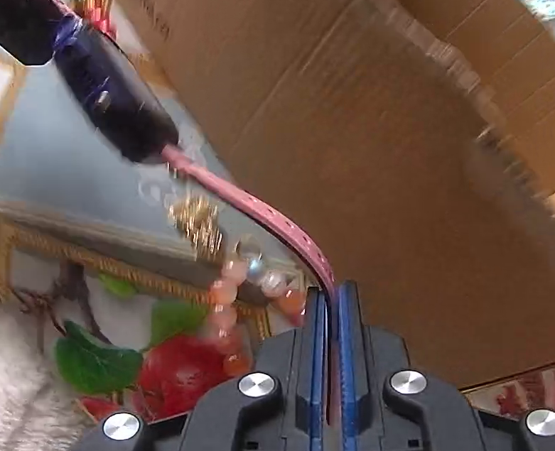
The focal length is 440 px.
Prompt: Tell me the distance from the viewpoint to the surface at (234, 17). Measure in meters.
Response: roughly 0.162m

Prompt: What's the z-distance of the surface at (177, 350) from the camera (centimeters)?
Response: roughly 14.9cm

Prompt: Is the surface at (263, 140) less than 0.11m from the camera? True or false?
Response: false

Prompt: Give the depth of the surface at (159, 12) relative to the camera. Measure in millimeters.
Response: roughly 190mm

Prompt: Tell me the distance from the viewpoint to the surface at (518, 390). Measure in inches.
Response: roughly 8.6in

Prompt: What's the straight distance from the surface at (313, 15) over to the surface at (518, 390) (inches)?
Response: roughly 9.1in

